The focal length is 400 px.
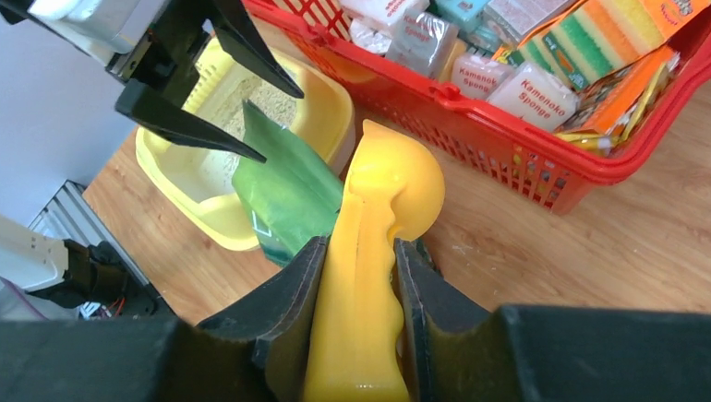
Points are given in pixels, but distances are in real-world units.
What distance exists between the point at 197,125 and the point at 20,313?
741 millimetres

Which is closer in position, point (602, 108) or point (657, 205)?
point (602, 108)

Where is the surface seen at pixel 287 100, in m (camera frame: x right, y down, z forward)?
(-0.117, -0.175, 0.687)

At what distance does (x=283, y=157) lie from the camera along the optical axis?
0.35 metres

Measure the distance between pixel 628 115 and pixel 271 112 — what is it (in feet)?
1.73

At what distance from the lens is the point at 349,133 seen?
0.55 metres

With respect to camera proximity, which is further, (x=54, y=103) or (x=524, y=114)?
(x=54, y=103)

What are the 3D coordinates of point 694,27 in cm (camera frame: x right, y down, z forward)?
(30.8, -15.8, 35.4)

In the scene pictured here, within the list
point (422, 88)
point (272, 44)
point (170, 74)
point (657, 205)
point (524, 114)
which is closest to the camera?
point (170, 74)

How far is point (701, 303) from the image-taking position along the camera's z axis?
0.41 m

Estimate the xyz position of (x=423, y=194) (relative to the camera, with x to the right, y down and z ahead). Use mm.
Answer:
(32, -3, 184)

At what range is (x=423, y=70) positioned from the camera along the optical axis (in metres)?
0.47

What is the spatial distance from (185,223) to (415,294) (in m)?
0.68

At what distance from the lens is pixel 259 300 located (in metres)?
0.09

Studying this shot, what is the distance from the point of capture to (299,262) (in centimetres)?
11.7

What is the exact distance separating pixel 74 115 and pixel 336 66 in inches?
24.20

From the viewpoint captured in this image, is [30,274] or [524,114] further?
[30,274]

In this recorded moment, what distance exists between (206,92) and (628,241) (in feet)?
2.13

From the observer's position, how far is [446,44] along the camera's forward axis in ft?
1.50

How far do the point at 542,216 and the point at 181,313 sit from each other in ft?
1.83

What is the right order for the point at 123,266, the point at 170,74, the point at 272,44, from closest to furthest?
the point at 170,74 < the point at 123,266 < the point at 272,44

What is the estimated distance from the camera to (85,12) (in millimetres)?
171

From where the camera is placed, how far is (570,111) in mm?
387
